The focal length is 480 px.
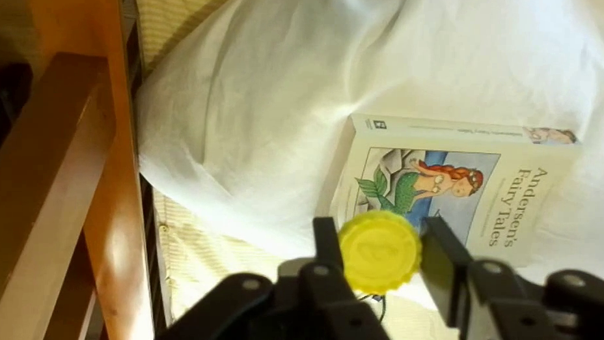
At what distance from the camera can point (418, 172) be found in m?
0.373

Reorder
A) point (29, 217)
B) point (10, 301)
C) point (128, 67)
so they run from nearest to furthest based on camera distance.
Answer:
1. point (10, 301)
2. point (29, 217)
3. point (128, 67)

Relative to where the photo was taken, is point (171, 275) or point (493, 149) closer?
point (493, 149)

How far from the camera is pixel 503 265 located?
0.130 m

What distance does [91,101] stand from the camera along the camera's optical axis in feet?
1.145

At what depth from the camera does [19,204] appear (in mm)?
264

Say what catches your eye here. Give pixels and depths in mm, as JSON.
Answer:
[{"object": "cream paperback book", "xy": [462, 180], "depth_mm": 387}]

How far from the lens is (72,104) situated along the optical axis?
1.104ft

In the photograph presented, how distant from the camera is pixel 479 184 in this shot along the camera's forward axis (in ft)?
1.294

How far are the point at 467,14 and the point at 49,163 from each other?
0.942 feet

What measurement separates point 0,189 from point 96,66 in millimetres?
142

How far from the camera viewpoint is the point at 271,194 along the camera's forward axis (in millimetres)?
403

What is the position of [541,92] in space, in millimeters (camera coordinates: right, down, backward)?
(185, -60, -374)

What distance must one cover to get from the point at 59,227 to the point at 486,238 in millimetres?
343

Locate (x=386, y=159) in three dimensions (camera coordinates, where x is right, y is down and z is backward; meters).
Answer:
(0.064, -0.007, -0.360)

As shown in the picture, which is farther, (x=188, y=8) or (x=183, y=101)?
(x=188, y=8)

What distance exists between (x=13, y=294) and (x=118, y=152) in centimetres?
23.3

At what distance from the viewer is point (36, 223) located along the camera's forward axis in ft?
0.858
